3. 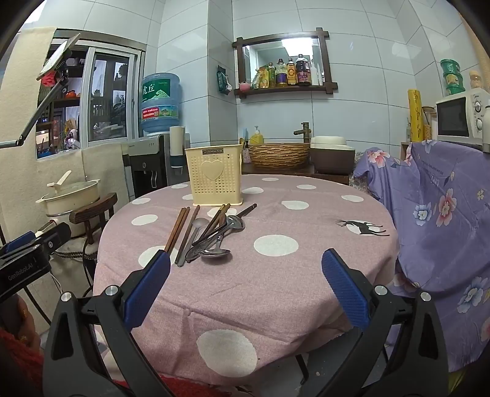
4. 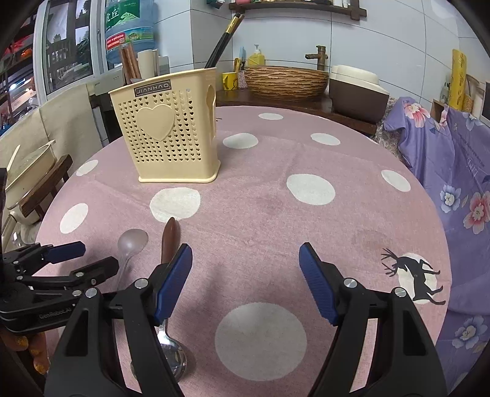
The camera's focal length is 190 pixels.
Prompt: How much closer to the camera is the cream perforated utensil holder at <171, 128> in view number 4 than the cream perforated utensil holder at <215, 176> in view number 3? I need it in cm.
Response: 25.3

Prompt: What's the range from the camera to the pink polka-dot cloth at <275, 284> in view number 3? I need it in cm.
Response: 20.3

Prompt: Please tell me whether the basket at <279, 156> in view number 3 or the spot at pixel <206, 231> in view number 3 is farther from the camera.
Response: basket at <279, 156> in view number 3

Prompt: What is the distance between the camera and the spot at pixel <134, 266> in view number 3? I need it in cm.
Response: 23.3

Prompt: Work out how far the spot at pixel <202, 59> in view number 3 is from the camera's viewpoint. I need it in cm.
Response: 95.9

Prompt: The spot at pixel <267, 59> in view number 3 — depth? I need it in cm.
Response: 117.0

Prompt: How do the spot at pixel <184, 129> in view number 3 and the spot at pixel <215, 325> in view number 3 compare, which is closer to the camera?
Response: spot at pixel <215, 325> in view number 3

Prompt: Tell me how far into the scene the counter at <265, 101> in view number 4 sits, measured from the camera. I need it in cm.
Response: 66.0

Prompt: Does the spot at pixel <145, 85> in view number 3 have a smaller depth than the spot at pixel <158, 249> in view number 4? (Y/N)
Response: N

